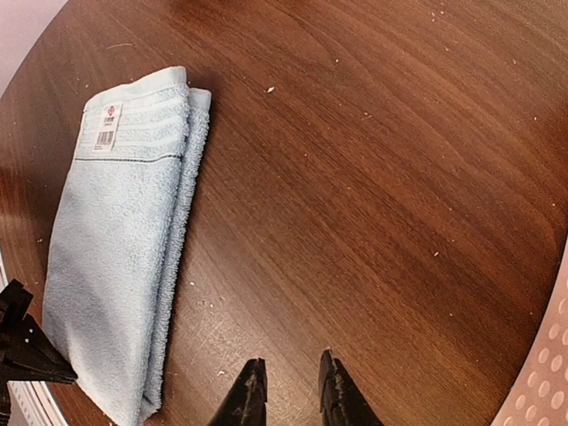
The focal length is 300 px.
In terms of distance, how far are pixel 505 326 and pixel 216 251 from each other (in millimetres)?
196

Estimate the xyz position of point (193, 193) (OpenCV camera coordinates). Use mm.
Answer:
(-69, -13, 213)

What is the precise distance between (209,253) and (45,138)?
1.020 ft

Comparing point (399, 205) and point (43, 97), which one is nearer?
point (399, 205)

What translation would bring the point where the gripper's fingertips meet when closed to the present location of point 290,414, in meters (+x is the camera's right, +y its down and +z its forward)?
(0.000, 0.080, 0.076)

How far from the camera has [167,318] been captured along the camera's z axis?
199mm

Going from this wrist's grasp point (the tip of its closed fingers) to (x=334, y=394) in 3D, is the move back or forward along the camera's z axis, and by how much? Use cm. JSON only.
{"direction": "back", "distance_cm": 2.2}

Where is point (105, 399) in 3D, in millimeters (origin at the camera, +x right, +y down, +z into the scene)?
(-160, 164, 192)

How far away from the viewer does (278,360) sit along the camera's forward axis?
17.7 cm

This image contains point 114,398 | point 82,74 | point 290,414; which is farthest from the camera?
point 82,74

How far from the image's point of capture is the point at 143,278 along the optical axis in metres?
0.20

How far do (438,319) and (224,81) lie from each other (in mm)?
230

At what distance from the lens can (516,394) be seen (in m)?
0.12

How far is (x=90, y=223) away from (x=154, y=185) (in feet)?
0.27

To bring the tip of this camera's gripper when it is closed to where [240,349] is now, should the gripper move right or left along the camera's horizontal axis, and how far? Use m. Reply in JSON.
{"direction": "left", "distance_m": 0.034}

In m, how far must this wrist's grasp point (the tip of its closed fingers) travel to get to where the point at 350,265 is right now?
0.09

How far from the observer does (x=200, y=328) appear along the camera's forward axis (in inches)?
7.67

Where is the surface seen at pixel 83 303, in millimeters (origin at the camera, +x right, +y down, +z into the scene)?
(-180, 81, 215)

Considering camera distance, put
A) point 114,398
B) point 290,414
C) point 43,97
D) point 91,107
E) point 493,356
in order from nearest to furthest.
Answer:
point 493,356 < point 290,414 < point 114,398 < point 91,107 < point 43,97

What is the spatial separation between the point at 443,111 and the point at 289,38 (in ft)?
0.43

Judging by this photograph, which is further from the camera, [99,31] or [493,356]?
[99,31]

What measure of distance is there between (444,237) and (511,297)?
0.06m

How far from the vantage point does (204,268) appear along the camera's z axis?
7.91 inches

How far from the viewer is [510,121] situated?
6.24 inches

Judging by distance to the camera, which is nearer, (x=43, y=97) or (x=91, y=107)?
(x=91, y=107)

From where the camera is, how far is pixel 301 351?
6.85 inches

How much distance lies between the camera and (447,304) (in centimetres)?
15.5
